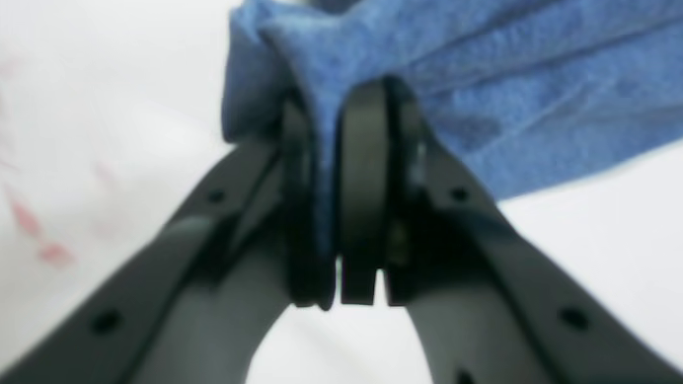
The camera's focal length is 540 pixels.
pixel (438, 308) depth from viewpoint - 90 mm
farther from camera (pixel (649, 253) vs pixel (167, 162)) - pixel (167, 162)
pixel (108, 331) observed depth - 64 mm
